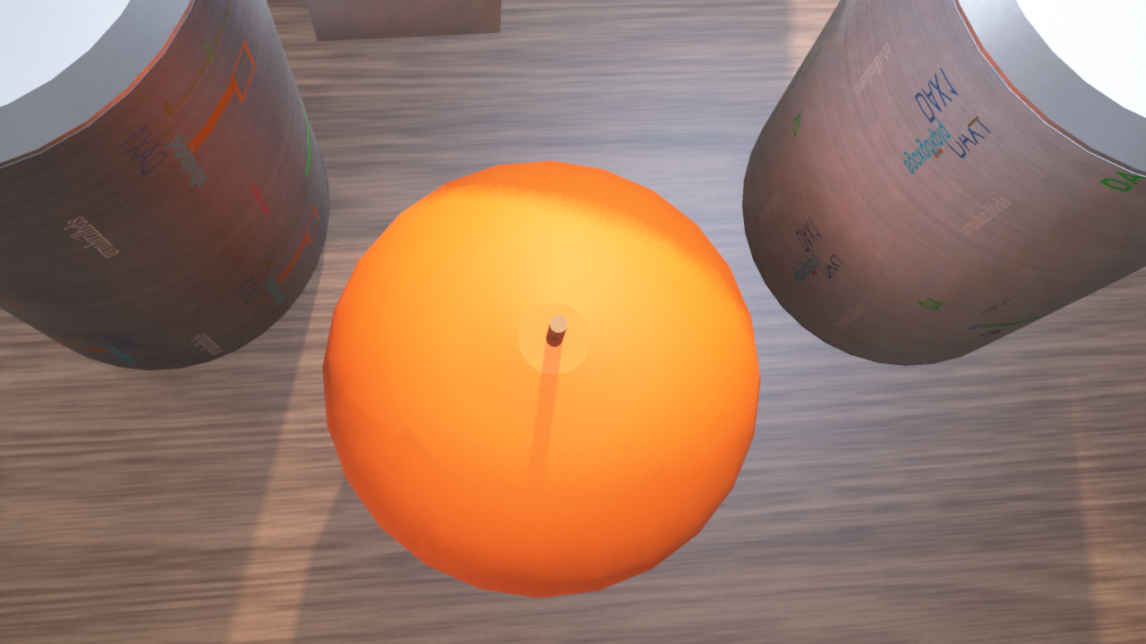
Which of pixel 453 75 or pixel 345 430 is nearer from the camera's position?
pixel 345 430

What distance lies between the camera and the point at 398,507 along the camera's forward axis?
19.5 cm

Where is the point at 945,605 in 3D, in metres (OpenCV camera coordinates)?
(0.074, 0.057, 0.250)

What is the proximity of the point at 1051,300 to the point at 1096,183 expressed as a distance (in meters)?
0.052

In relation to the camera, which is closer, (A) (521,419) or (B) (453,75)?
(A) (521,419)

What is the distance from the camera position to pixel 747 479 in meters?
0.252

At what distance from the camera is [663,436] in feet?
0.618

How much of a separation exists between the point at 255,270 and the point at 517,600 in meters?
0.082

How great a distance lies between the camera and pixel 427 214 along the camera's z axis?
200 millimetres

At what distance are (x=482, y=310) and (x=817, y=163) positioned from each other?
0.205 ft

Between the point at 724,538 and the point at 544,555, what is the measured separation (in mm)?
68

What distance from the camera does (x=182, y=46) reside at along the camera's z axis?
0.143 m

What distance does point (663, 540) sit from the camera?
19.9 cm

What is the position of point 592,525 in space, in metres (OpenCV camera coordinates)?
(0.003, 0.031, 0.189)

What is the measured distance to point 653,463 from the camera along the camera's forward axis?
0.618 feet

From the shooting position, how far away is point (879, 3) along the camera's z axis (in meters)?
0.171

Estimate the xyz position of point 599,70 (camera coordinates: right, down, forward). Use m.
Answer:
(0.006, -0.054, 0.269)

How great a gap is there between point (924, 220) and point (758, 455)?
0.082 m

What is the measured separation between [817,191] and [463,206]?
0.196 feet

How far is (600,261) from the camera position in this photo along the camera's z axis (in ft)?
0.623
